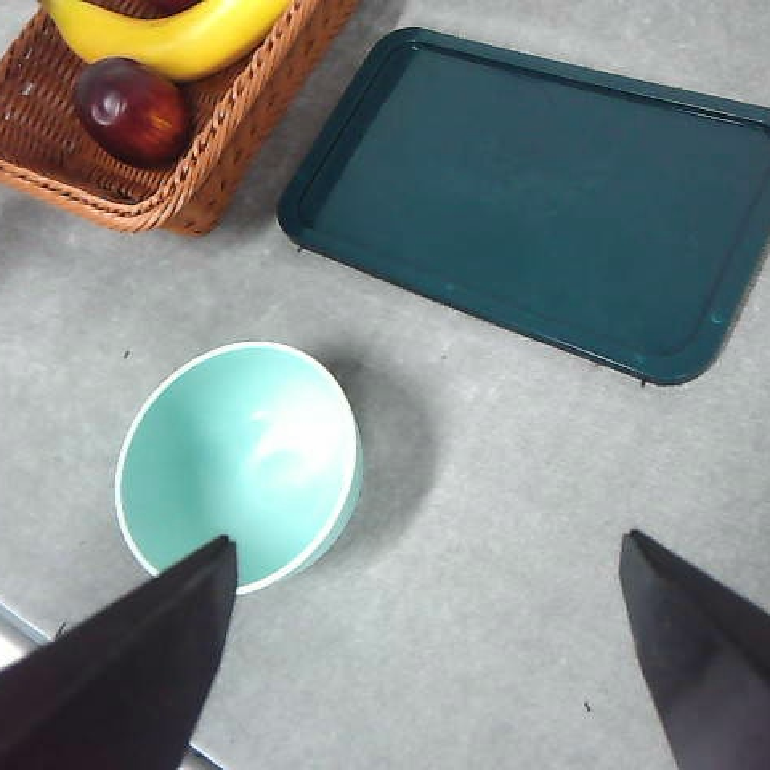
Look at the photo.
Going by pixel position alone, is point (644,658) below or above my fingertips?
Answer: Point (644,658) appears below the fingertips in the photo.
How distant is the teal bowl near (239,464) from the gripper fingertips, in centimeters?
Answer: Around 28.5 centimetres, I'd say.
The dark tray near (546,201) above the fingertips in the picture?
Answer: Yes.
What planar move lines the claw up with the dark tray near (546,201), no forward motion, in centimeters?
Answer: Move 6.5 centimetres right and 2.1 centimetres up.
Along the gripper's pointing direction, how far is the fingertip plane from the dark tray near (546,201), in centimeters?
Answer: Still 30.7 centimetres.
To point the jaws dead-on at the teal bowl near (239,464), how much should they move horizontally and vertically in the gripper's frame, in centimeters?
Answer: Move the gripper 10.1 centimetres left and 10.9 centimetres down.
